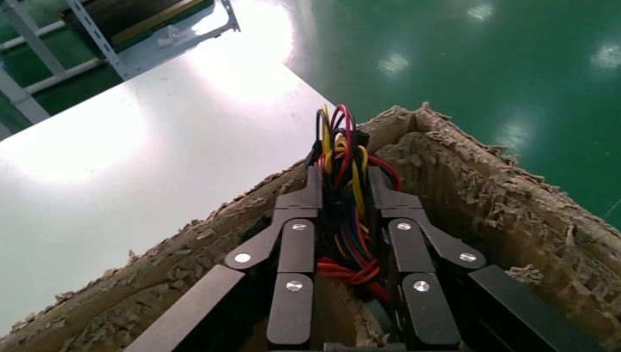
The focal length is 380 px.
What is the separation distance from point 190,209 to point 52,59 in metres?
2.09

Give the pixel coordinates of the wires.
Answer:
(342, 140)

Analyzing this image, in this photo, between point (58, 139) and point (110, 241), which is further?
point (58, 139)

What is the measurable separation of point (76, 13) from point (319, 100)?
100.4cm

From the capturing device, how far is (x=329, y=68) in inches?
75.14

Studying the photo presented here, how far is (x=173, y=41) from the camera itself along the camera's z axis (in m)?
1.47

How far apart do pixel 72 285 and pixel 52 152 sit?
1.050ft

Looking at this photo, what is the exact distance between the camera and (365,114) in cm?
164.5

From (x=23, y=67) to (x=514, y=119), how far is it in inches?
110.98

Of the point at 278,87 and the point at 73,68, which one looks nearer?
the point at 278,87

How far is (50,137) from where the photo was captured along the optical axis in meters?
0.75

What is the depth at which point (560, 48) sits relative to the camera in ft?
5.39

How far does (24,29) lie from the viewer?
196.3 centimetres

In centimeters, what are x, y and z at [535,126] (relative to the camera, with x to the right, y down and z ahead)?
(86.8, -19.0, 140.9)

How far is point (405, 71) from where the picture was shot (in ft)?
5.85

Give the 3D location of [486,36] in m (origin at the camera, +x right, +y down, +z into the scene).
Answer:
(0.876, -0.693, 1.822)

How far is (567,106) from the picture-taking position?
55.96 inches

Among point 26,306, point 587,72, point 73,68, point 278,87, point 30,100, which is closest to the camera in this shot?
point 26,306
